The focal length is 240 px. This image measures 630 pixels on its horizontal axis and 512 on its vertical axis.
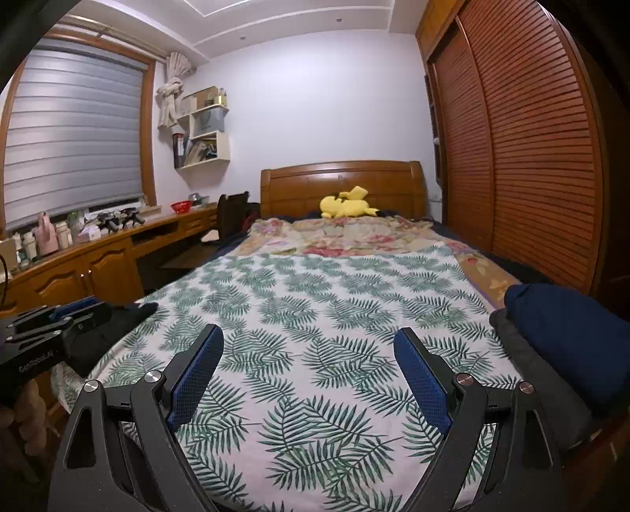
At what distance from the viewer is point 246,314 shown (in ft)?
2.23

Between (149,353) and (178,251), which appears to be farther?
(178,251)

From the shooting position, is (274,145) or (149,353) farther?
(274,145)

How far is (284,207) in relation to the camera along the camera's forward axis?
2.12 meters

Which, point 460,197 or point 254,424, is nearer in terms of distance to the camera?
point 254,424

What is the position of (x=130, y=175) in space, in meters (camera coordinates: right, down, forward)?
(-1.520, -0.744, 1.575)

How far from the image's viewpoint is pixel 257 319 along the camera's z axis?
656 mm

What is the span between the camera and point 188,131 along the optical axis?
2.03 meters

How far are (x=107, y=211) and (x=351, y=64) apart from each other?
2515 mm

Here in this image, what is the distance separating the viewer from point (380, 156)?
1.97 m

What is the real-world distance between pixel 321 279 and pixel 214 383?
582 millimetres

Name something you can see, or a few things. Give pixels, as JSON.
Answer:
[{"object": "wooden worktop", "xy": [78, 252]}]

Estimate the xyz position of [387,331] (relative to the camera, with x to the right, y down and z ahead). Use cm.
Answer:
(18.7, 16.3, 53.7)

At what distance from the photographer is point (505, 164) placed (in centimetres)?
74.5

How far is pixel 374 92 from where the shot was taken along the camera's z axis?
1.79 metres

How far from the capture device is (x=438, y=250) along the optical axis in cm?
95.6

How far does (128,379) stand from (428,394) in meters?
0.54

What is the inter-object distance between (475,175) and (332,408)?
1391 mm
